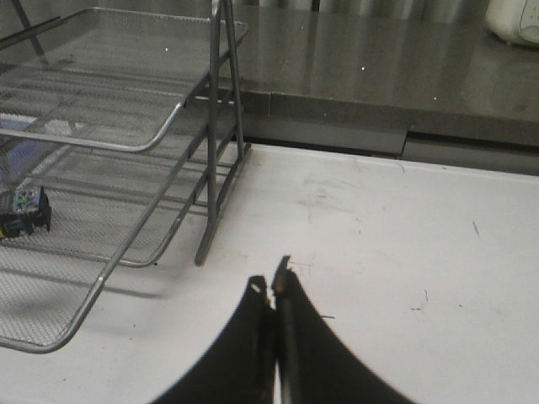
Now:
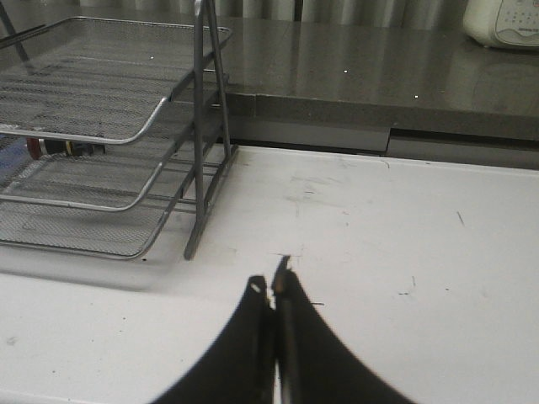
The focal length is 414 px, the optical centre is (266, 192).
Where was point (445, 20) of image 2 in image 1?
[467, 13]
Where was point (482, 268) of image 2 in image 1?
[497, 284]
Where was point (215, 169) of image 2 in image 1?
[228, 169]
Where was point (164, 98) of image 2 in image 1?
[179, 103]
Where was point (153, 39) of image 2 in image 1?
[168, 33]
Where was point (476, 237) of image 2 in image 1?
[491, 250]
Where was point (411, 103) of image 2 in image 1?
[429, 106]
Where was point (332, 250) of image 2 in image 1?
[344, 259]
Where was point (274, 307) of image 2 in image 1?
on the gripper
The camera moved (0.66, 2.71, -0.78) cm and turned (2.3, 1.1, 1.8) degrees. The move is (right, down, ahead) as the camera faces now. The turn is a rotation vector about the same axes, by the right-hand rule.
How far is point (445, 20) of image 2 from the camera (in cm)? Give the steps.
In image 1: (467, 13)
Lens distortion: small
Without the rotation = (467, 13) rotated by (-2.3, -1.1, -1.8) degrees = (449, 28)
Shift in y = 28 − 20 = 8 px, too small to triangulate
Depth ≈ 116.0 cm
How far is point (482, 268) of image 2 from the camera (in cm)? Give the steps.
In image 1: (497, 284)
Lens distortion: small
Without the rotation = (497, 284) rotated by (-2.3, -1.1, -1.8) degrees = (492, 293)
Shift in y = 293 − 268 = 25 px
Pixels from centre = 293 − 192 = 101 px
Depth = (focal length × move down − pixels from centre × move ahead) / shift = (414 × 2.71 − 101 × (-0.78)) / 25 = (1121.94 − (-78.78)) / 25 = 1200.72 / 25 = 48.0 cm
